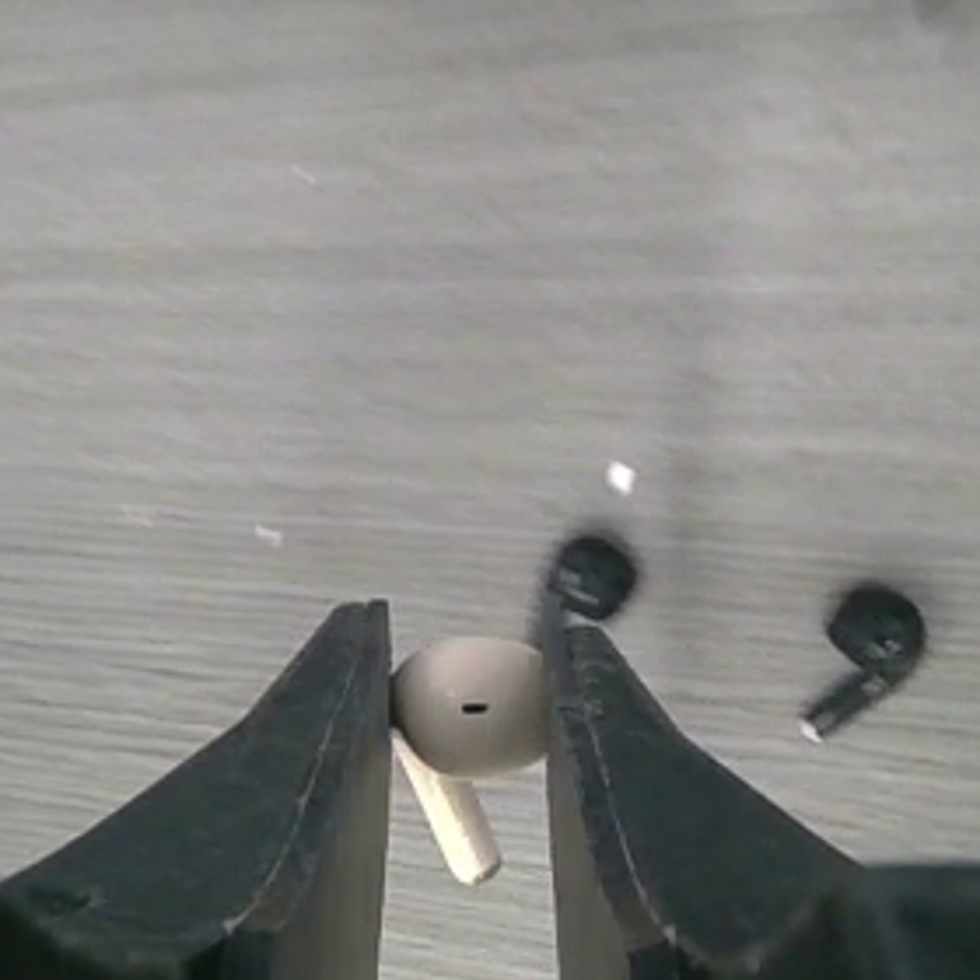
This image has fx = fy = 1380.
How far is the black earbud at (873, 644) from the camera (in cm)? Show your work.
Real span ~ 2.5 cm
Endpoints: (854, 718), (888, 590)
Span in pixels = sqrt((888 - 854)**2 + (718 - 590)**2) = 132 px
Depth = focal length * real span / span in pixels = 1380 * 2.5 / 132 = 26.1 cm
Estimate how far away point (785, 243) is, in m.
0.256
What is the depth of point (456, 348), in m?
0.280
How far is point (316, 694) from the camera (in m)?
0.120
